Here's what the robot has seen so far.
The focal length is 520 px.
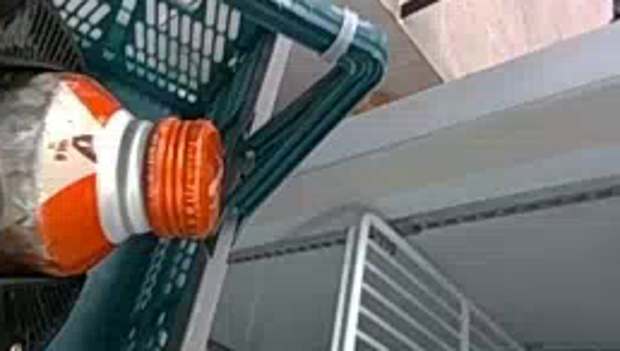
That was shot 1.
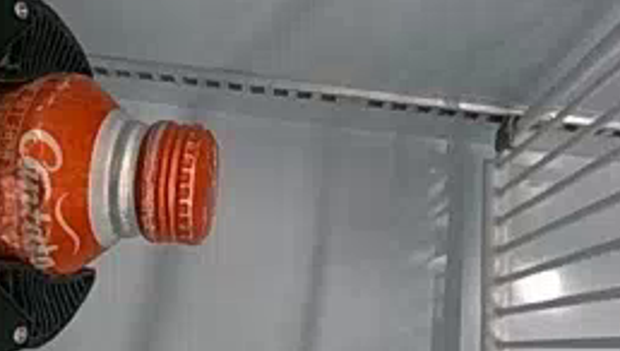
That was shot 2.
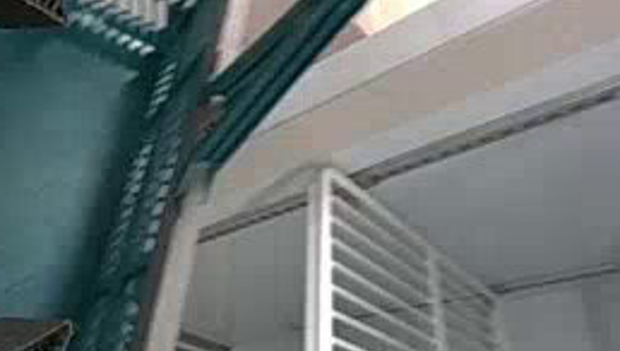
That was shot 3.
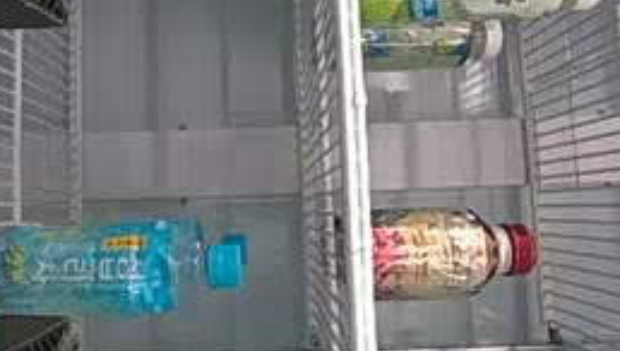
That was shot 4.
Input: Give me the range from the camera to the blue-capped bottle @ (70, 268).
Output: Roughly 32.8 cm.
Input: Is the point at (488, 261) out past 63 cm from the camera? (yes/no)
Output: No.
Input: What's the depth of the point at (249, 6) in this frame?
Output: Roughly 66.5 cm.
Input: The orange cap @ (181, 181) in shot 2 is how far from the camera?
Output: Roughly 15.3 cm.
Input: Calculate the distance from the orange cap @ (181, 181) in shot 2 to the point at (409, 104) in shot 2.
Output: Roughly 19.5 cm.
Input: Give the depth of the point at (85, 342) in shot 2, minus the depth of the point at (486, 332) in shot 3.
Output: -29.3 cm.
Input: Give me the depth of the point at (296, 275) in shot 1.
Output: Roughly 53.1 cm.
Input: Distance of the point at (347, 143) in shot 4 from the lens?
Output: Roughly 31.3 cm.
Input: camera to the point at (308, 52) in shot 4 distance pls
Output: Roughly 61.2 cm.
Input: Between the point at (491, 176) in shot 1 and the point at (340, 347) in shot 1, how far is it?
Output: Roughly 14.7 cm.
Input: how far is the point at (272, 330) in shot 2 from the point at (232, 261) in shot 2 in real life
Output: Roughly 4.7 cm.
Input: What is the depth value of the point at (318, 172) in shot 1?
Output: Roughly 37.9 cm.
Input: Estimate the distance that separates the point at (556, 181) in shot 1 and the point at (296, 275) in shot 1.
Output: Roughly 26.9 cm.
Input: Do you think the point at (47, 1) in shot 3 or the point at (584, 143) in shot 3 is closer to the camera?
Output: The point at (47, 1) in shot 3.
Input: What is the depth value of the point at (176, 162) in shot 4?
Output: Roughly 63.7 cm.
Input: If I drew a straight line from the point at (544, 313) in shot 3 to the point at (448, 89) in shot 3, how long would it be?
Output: Roughly 36.0 cm.
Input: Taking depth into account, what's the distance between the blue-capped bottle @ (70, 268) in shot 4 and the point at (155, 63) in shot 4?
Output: Roughly 38.5 cm.
